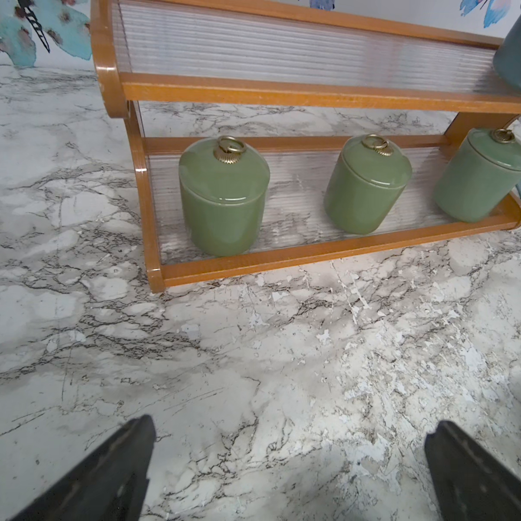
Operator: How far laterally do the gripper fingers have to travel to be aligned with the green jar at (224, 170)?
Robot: Approximately 49 millimeters left.
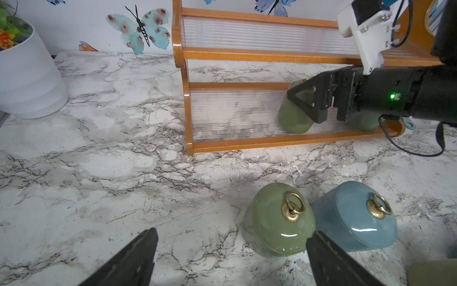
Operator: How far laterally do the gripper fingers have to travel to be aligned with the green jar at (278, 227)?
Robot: Approximately 50 millimeters right.
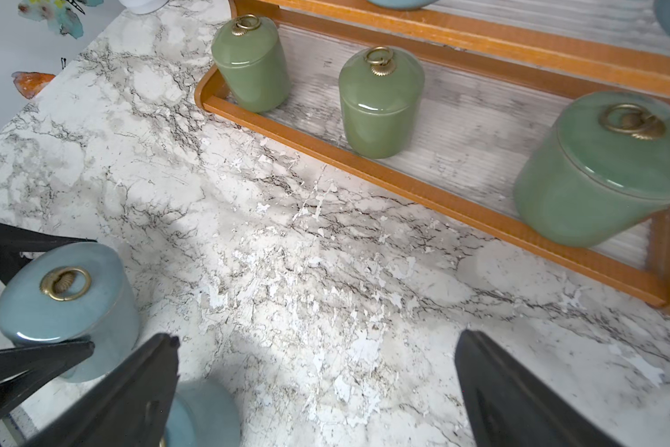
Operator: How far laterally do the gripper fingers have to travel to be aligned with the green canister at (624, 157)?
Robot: Approximately 183 millimeters right.
